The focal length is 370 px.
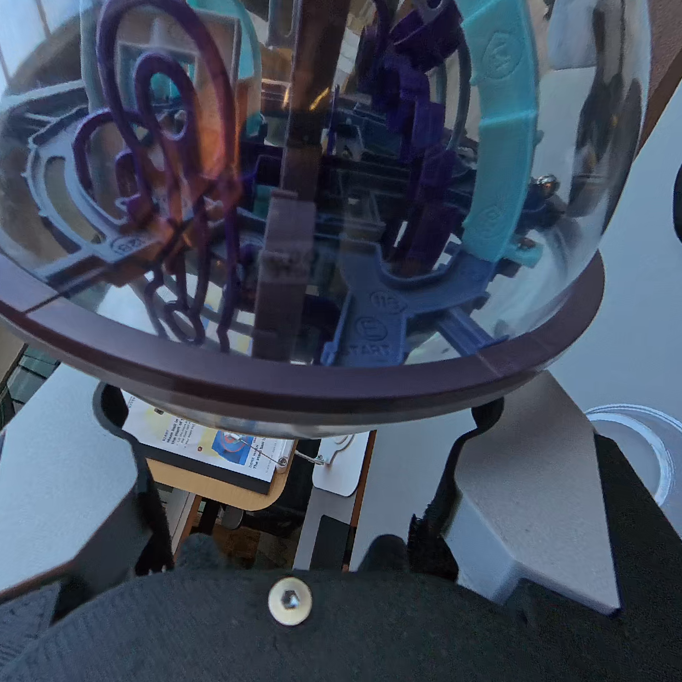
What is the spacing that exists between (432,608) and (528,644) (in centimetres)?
1.1

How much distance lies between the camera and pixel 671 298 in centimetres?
33.0

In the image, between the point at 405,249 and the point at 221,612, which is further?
the point at 405,249

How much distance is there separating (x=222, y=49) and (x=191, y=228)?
3.1 cm

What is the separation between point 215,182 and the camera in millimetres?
66

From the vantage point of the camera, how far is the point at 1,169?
0.066 meters

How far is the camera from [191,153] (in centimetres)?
6.5

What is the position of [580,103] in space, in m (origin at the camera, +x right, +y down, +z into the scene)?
(0.047, -0.048, 0.081)

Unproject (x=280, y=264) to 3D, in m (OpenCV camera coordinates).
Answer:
(-0.012, -0.014, 0.068)

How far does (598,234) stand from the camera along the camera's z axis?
0.094 m

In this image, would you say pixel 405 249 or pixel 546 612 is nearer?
pixel 546 612

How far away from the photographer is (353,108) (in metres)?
0.071

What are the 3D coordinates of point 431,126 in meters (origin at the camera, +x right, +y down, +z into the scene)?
(0.017, -0.042, 0.075)

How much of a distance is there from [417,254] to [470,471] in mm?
44

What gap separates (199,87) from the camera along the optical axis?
0.063 metres

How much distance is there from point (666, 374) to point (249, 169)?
14.30 inches

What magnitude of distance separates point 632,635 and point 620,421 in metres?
0.305

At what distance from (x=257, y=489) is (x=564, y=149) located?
52.9 cm

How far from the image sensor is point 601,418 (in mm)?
321

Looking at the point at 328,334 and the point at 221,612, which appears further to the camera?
the point at 328,334

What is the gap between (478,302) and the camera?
0.269 ft
